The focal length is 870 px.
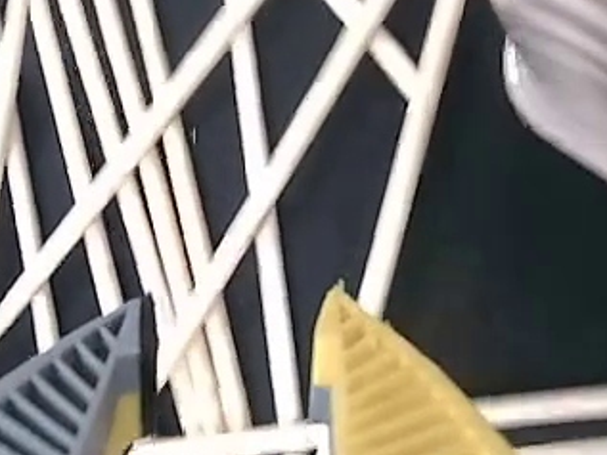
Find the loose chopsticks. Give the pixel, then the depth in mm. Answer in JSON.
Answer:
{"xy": [226, 31], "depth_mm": 212}

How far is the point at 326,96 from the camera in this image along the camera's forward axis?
20.3cm

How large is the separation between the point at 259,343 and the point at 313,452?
28mm

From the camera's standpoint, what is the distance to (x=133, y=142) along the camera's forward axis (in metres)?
0.218

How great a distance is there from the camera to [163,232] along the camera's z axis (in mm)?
216

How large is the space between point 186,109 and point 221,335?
0.057 m

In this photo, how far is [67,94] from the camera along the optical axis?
8.87 inches

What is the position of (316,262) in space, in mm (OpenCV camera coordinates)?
(3, 8, 207)

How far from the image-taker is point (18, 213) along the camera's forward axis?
0.228m

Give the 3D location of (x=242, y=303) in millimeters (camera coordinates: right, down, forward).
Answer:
(-15, 18, 212)

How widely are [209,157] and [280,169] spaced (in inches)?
0.77

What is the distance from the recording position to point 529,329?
0.635 feet

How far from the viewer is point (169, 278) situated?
8.49 inches

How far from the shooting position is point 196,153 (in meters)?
0.215

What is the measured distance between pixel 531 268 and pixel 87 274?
0.109 m
